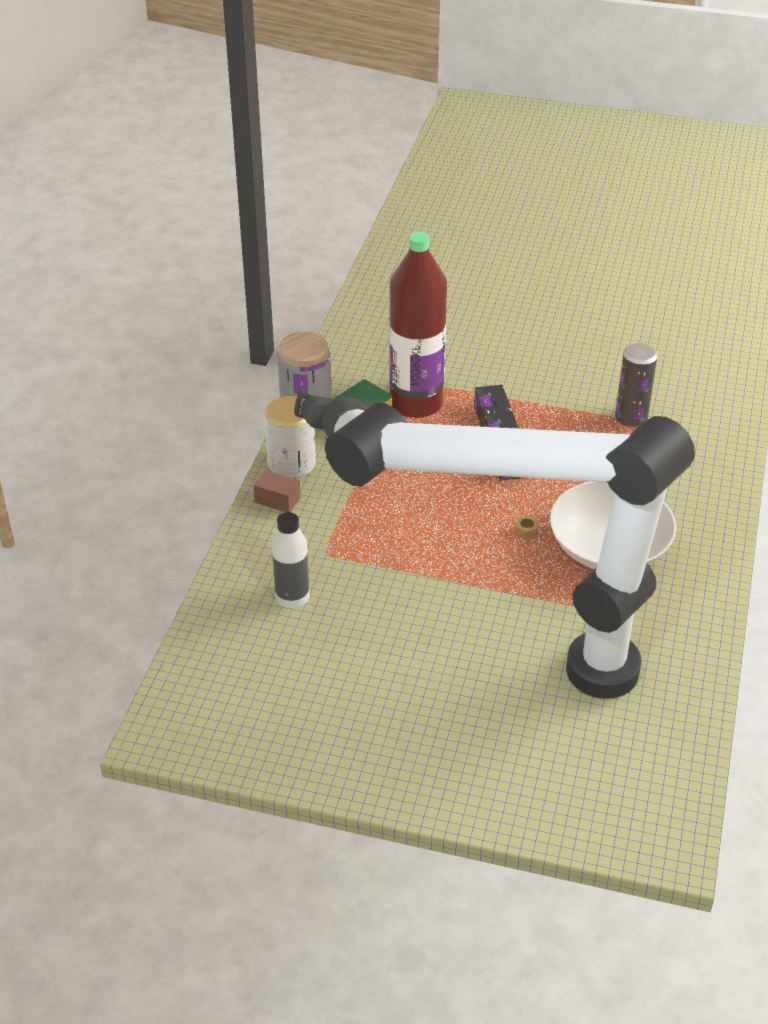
Tell me the distance between the camera and the bottle at pixel x=417, y=331. In metres, please.
2.29m.
What depth does the camera see the point at x=259, y=414 at? In metres, please.
3.64m.
Depth of the can at pixel x=635, y=384 from the viewer? In metres, please.
2.32m.
Find the distance between the block at pixel x=277, y=491 and the camera. In metres, please.
2.22m.
What distance is the point at x=322, y=481 from the camera at? In metres, please.
2.29m.
Along the viewing direction, how far away is the point at x=392, y=336? In metres, please.
2.32m.
